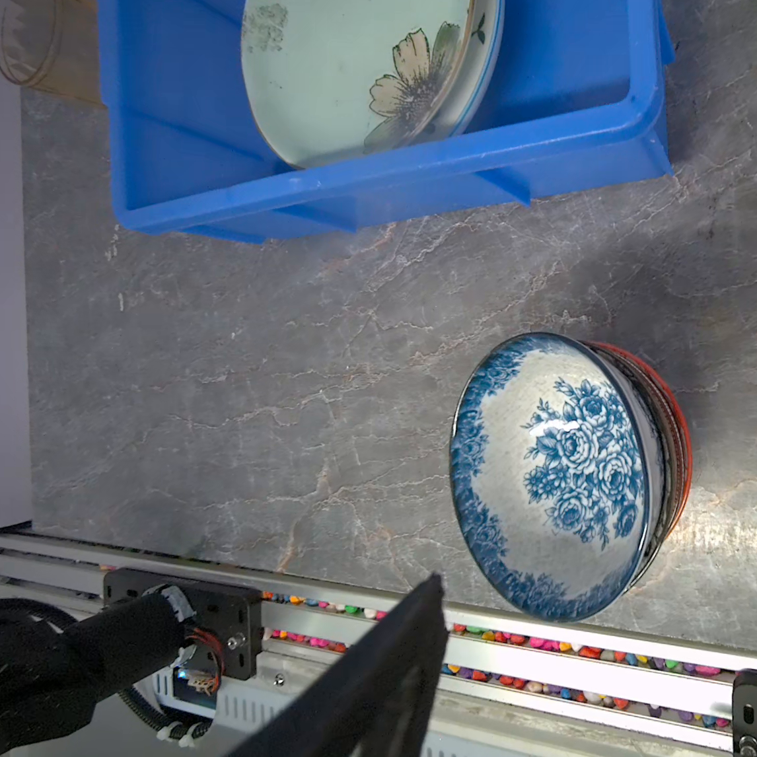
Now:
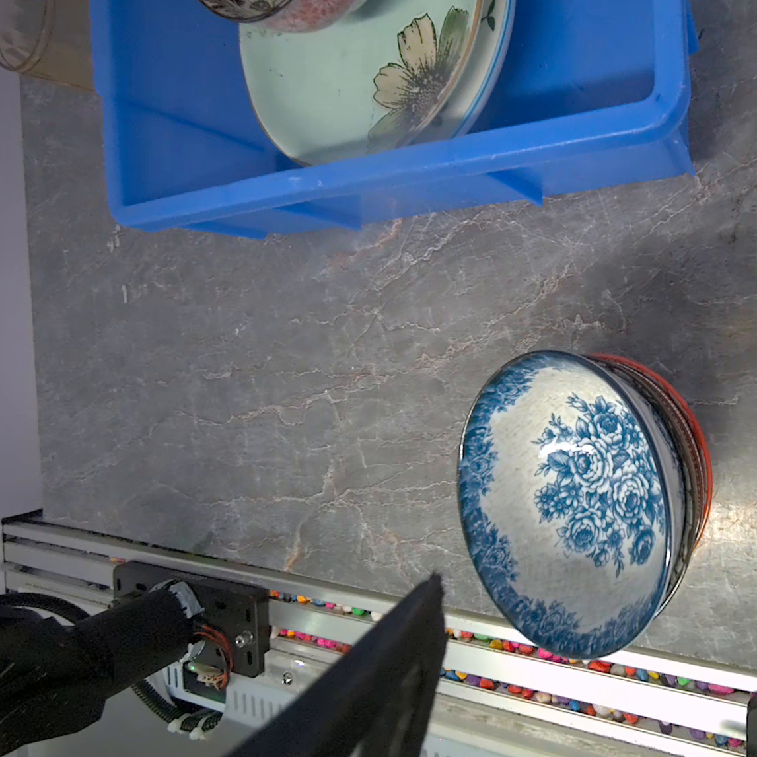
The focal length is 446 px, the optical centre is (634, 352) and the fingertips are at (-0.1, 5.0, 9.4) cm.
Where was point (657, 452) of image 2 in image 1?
[638, 428]
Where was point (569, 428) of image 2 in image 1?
[556, 412]
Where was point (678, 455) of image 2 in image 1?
[656, 427]
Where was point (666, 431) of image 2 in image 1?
[645, 406]
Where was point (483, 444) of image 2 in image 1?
[474, 427]
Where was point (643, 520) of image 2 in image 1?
[626, 496]
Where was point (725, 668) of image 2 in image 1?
[711, 648]
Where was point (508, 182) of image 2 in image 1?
[498, 183]
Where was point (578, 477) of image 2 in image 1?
[566, 460]
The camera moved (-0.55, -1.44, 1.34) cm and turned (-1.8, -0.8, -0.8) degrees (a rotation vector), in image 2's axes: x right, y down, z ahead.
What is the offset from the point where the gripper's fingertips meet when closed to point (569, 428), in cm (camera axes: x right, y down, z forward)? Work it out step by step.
In image 1: (556, 412)
Lens distortion: small
Corrected for the turn = (556, 412) rotated by (1.8, 0.8, 0.8) degrees = (562, 397)
Shift in y = 397 - 428 = -31 px
Pixels from centre = 397 - 352 = 45 px
Depth = (focal length · move down - pixels from centre · move ahead) / shift = (446 · (-1.44) - 45 · 1.34) / (-31) = (-642.24 - 60.3) / (-31) = -702.54 / (-31) = 22.7 cm
Right of the camera ≈ -3.3 cm
Down from the camera ≈ 3.6 cm
Offset = (right, down, depth) - fingertips = (-3.3, 3.6, 22.7) - (-0.1, 5.0, 9.4) = (-3.2, -1.4, 13.3) cm
Would the fingertips close on that exact spot? no
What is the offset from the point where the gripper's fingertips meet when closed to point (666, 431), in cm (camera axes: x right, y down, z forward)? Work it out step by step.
In image 1: (645, 406)
Lens distortion: small
Corrected for the turn = (645, 406) rotated by (1.8, 0.8, 0.8) degrees = (651, 392)
Shift in y = 392 - 431 = -39 px
Pixels from centre = 392 - 352 = 40 px
Depth = (focal length · move down - pixels from centre · move ahead) / shift = (446 · (-1.44) - 40 · 1.34) / (-39) = (-642.24 - 53.6) / (-39) = -695.84 / (-39) = 17.8 cm
Right of the camera ≈ 1.3 cm
Down from the camera ≈ 3.0 cm
Offset = (right, down, depth) - fingertips = (1.3, 3.0, 17.8) - (-0.1, 5.0, 9.4) = (1.4, -2.0, 8.4) cm
Would the fingertips close on that exact spot? no
